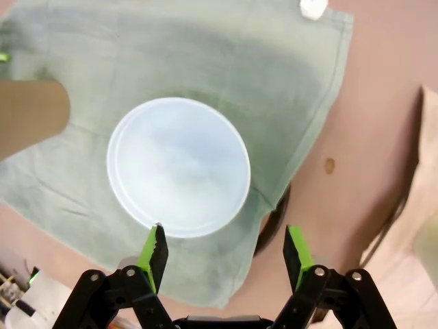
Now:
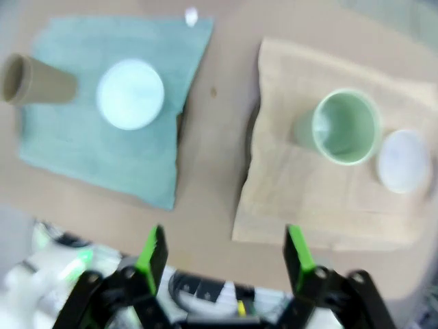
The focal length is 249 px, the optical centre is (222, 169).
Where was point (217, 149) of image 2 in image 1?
hidden
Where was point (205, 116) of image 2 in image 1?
[305, 205]
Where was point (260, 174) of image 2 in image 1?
hidden
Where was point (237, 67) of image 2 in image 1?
[376, 128]
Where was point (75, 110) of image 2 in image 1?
[64, 147]
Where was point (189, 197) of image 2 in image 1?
[251, 300]
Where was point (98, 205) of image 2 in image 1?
hidden
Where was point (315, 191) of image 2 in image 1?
[405, 300]
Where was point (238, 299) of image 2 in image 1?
out of view
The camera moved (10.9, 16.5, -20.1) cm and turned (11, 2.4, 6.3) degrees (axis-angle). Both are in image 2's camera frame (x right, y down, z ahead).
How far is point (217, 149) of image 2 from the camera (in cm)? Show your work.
In image 1: hidden, so can't triangulate
Depth by eye ≈ 44.0 cm
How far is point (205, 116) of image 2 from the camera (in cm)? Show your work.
In image 1: (305, 205)
Lens distortion: small
Corrected for the turn = (305, 205) rotated by (-11, -2.4, -6.3) degrees = (303, 246)
Parallax in y = 246 - 116 = 130 px
Pixels from centre = 246 - 169 = 77 px
Depth = (focal length × move down - pixels from centre × move ahead) / parallax = (249 × 16.5 - 77 × (-20.1)) / 130 = (4108.5 - (-1547.7)) / 130 = 5656.2 / 130 = 43.5 cm
